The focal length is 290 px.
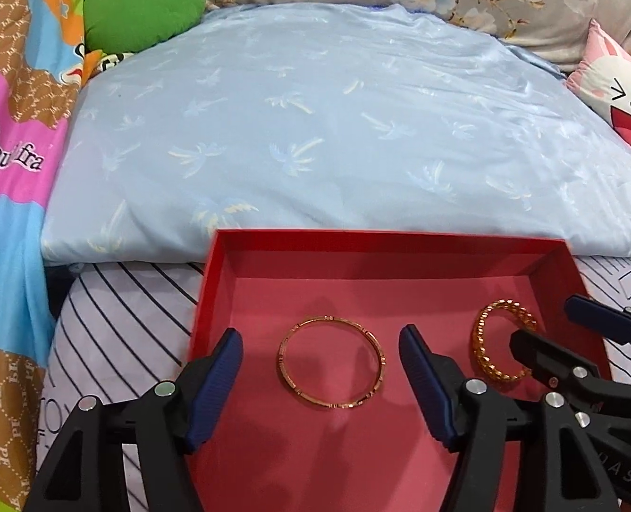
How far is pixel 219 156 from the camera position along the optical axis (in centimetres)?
20.3

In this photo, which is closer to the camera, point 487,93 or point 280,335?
point 280,335

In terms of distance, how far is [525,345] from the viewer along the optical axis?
111mm

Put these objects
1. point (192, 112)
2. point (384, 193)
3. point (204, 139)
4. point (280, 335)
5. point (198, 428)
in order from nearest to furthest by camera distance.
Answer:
point (198, 428) < point (280, 335) < point (384, 193) < point (204, 139) < point (192, 112)

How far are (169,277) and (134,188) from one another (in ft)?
0.237

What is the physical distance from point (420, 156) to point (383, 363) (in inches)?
6.38

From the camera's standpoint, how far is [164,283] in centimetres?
18.5

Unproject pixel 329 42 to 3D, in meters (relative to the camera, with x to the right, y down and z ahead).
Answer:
(0.023, -0.361, 0.393)

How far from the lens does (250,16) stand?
51.9 cm

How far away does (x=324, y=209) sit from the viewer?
0.592 feet

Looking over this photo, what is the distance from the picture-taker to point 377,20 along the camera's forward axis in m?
0.523

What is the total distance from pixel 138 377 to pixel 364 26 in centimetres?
70.8

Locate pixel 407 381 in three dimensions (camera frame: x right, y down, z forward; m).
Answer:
(0.053, 0.074, 0.153)

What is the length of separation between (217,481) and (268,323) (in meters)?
0.102

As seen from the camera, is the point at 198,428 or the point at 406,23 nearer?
the point at 198,428

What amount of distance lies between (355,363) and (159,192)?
17.1 centimetres

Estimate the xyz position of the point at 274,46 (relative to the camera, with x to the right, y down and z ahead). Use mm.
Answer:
(-66, -331, 370)

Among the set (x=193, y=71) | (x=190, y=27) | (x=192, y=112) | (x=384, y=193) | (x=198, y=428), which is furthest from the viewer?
(x=190, y=27)

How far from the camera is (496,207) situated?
19.1cm

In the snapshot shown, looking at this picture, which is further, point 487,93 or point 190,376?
point 487,93

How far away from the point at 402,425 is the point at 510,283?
13.4 cm

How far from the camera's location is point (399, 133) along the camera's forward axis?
233 millimetres

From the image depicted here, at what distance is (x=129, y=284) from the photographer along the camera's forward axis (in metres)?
0.183
